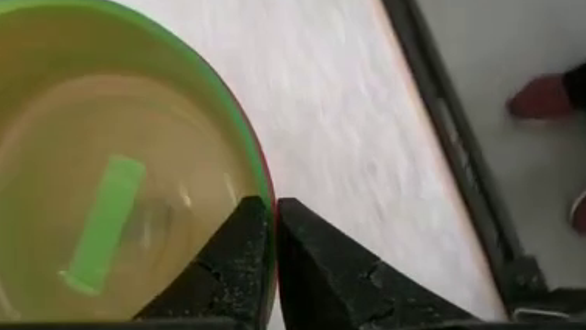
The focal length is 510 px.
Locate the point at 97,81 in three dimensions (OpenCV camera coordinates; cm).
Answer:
(-5.5, -2.3, 13.4)

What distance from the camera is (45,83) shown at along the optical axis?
0.130 meters

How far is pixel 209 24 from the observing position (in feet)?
0.952

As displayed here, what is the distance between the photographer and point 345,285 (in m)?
0.070

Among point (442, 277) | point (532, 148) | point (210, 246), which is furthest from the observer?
point (532, 148)

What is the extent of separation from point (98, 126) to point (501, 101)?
1.152m

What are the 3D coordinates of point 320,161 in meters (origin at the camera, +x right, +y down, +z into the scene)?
(0.014, -0.002, 0.283)

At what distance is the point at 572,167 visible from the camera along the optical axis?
1151 millimetres

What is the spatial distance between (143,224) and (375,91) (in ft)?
0.625

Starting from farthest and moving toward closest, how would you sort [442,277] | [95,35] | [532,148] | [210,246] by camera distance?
[532,148] → [442,277] → [95,35] → [210,246]

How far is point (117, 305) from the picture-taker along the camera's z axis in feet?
0.441

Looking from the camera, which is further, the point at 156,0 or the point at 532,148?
the point at 532,148

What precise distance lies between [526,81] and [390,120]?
1010mm

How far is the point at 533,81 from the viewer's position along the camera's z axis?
1154mm

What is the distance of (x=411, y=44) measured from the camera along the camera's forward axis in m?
0.305

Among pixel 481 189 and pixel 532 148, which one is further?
pixel 532 148

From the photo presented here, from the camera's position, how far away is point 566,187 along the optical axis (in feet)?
3.745

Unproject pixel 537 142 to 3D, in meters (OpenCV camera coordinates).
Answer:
(0.517, -0.051, 1.154)

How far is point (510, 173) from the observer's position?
3.726ft

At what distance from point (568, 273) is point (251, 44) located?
1.040 metres

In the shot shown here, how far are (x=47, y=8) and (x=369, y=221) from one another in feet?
0.674

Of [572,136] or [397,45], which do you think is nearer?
[397,45]

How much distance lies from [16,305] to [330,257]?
0.320 ft
